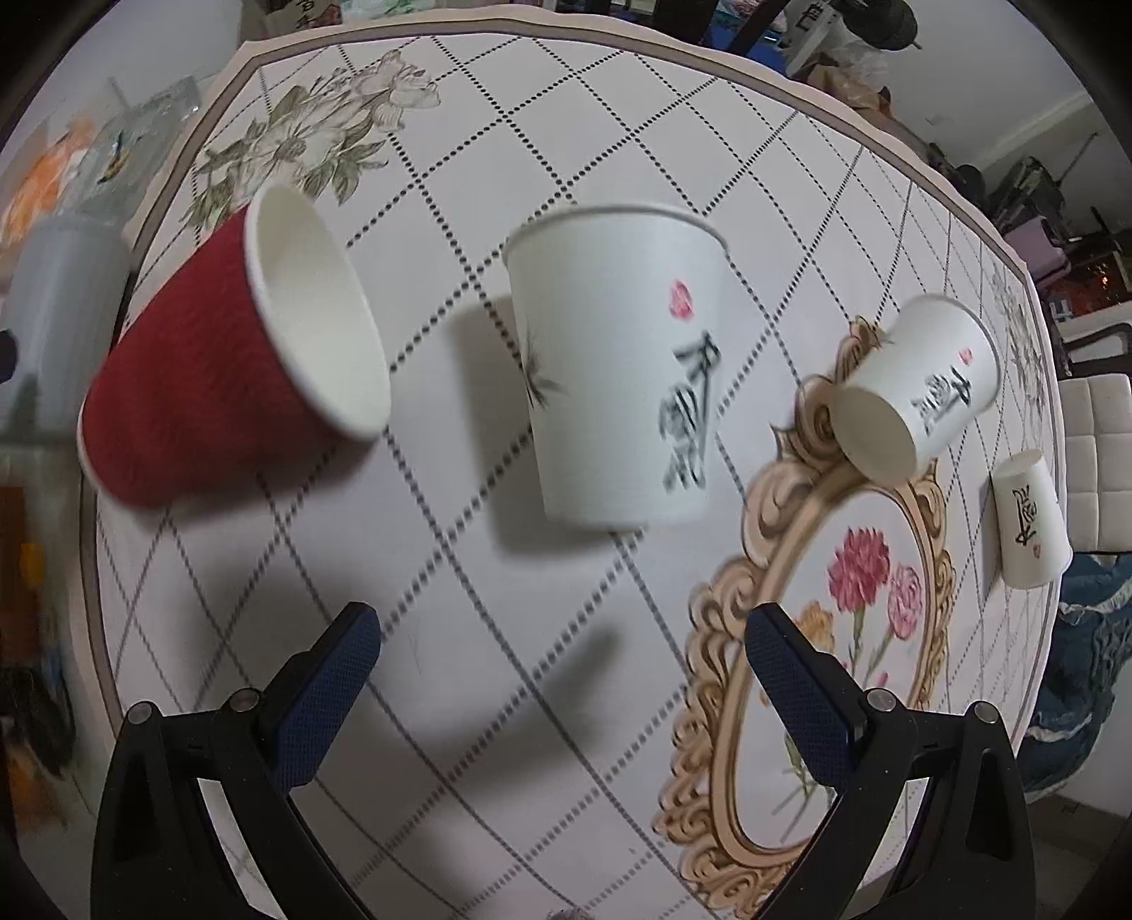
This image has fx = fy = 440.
Identify the direction, left or right, in which the red cup at [253, 362] must move to be horizontally centred in the picture. Answer: right
What 3D move in camera directions (left/right, up/down, forward/back) takes the white cup at [615, 289] to the position of the red cup at [253, 362]? (Unit: mm) Positive means left and down and forward. Answer: 83, 23, -27
Is the width of the white cup at [615, 289] under 40 mm? Return a boolean. Answer: false
